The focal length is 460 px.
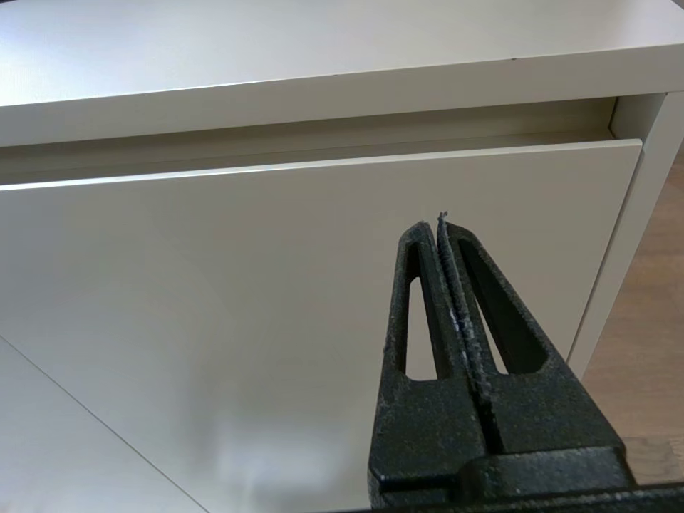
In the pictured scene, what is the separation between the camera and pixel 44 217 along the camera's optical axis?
25.8 centimetres

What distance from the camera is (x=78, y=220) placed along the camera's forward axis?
0.845ft

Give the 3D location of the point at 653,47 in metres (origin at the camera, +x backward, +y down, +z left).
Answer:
(-0.189, -0.091, -0.135)

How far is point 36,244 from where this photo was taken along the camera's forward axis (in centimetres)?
27.0

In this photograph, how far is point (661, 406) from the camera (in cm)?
84.0

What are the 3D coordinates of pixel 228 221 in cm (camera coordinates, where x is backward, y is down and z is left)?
(-25.4, -1.9, 6.1)

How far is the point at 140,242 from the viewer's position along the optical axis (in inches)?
10.45

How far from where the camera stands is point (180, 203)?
247 mm

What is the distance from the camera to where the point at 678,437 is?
31.58 inches

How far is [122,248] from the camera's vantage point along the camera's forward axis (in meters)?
0.268

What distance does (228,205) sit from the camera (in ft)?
0.811
